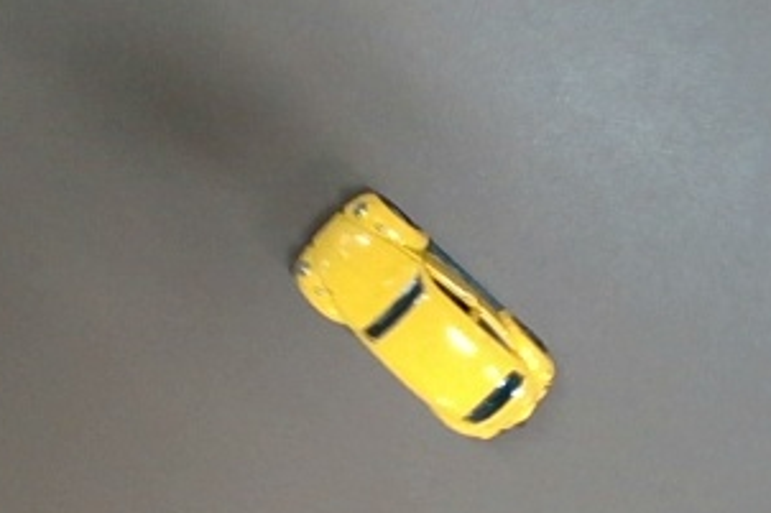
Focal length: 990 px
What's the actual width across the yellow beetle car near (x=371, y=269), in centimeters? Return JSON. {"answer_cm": 4.4}
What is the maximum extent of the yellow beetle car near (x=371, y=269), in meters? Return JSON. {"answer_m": 0.105}
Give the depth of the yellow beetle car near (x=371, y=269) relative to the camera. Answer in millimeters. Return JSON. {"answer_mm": 357}
